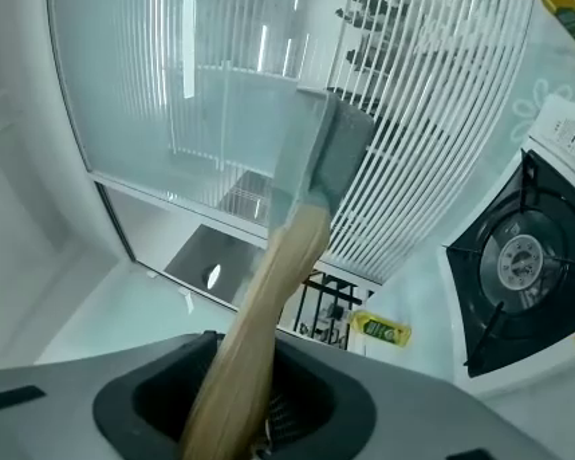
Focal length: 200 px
<question>Between the point at (298, 52) and the point at (93, 278), what's the distance? Measure in centimeters.</question>
<answer>230.8 cm</answer>
<question>How far from the point at (223, 318) is the point at (345, 73)? Measure in centimeters.</question>
<answer>156.8 cm</answer>
<question>From the camera's point of view, which is nearer: the point at (345, 73) or the point at (93, 278)?</question>
<answer>The point at (345, 73)</answer>
<question>Find the real distance, not the image one, between the point at (203, 321) and the point at (136, 70). Measure in centimeters.</question>
<answer>154.3 cm</answer>
<question>how much behind the point at (136, 70) is the point at (203, 321)
Measure in centimeters.</question>
<answer>89.3 cm</answer>
